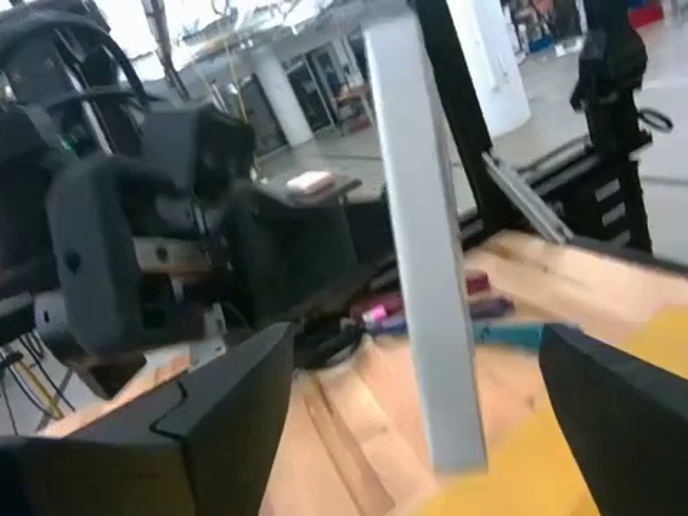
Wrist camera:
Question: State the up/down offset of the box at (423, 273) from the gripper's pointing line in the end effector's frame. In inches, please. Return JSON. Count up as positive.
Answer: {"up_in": 0.8}

